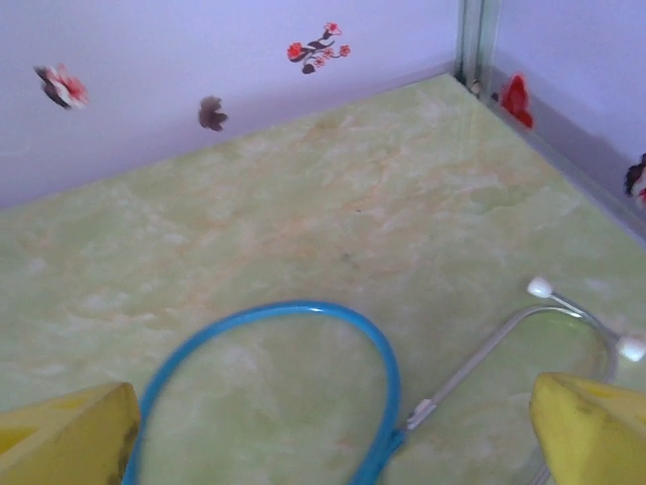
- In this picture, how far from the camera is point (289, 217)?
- 35 cm
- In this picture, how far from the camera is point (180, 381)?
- 26 cm
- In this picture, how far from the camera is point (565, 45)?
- 35 cm
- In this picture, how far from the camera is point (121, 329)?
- 30 cm
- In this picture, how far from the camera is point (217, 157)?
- 43 cm
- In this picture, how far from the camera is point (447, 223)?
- 31 cm
